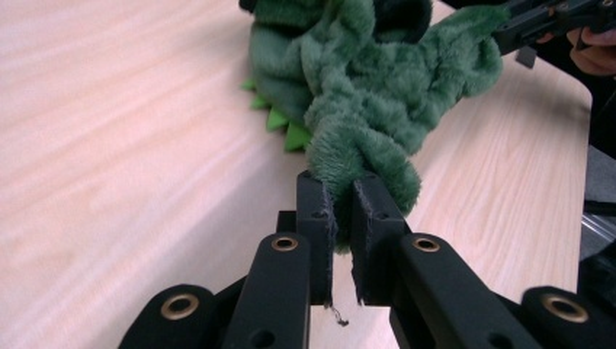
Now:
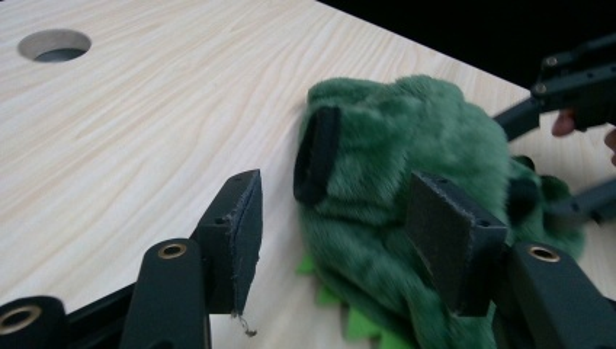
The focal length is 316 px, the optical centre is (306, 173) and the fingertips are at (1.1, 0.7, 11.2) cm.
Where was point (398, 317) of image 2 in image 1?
[304, 105]
